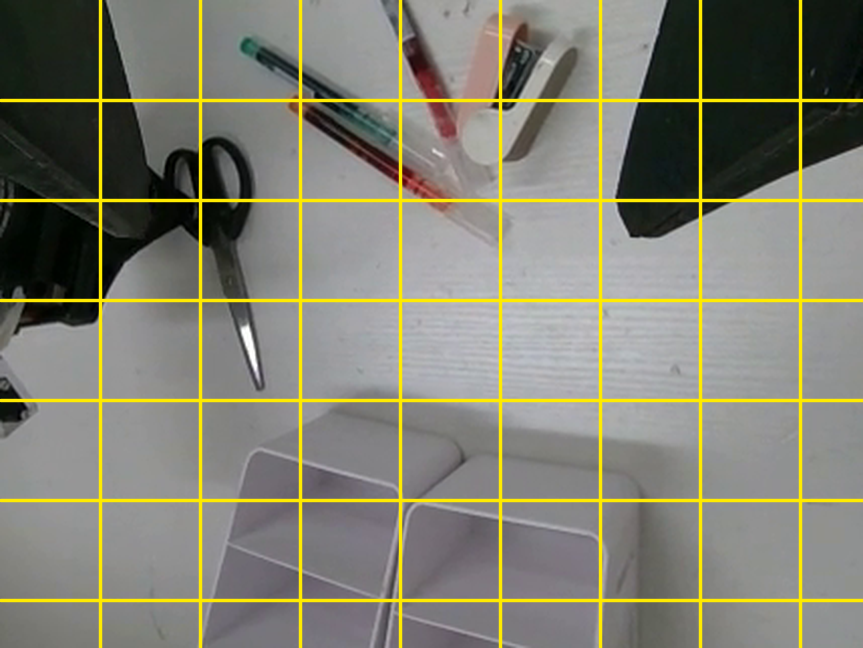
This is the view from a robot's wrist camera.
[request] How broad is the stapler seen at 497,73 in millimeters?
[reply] 41
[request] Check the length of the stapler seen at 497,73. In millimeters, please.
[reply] 61
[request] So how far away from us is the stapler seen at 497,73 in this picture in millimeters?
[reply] 360
